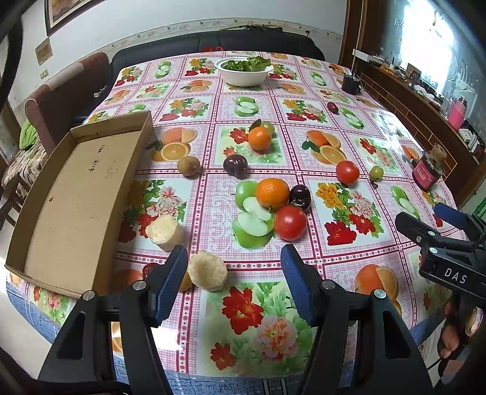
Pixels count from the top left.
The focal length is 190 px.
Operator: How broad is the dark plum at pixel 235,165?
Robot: 29 mm
